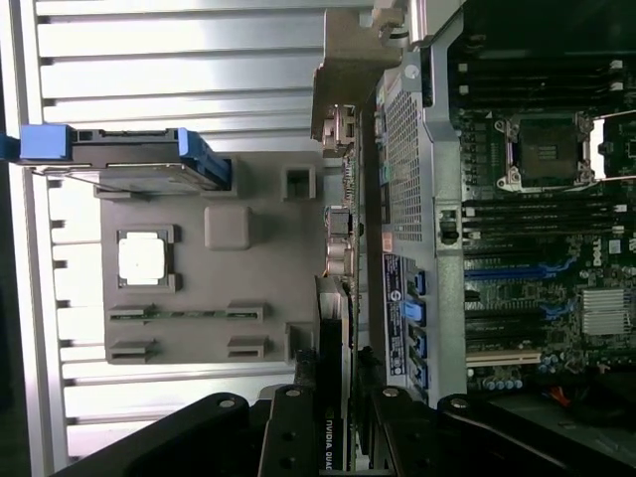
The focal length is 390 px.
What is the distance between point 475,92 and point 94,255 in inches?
16.00

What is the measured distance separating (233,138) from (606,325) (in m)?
0.415

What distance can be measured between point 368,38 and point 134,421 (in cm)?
42.2

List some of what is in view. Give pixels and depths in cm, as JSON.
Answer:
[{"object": "gpu", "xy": [333, 309], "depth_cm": 14.1}]

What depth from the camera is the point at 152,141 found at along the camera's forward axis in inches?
9.24

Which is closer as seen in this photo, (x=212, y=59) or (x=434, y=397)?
(x=434, y=397)

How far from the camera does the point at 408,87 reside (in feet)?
0.784

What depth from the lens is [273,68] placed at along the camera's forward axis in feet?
1.275

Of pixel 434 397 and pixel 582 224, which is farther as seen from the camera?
pixel 582 224

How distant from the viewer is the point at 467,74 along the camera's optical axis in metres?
0.368

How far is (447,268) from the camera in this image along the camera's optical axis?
0.747ft

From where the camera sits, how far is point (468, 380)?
383mm

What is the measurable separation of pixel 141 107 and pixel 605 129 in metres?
0.453

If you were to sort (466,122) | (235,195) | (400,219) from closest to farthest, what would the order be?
(400,219), (235,195), (466,122)

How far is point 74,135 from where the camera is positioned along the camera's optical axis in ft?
0.761

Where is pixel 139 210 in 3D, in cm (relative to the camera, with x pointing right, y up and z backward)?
(-17.4, 3.2, -38.1)

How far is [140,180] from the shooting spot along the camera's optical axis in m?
0.288

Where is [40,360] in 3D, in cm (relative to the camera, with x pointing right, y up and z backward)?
(-28.1, -11.9, -39.2)
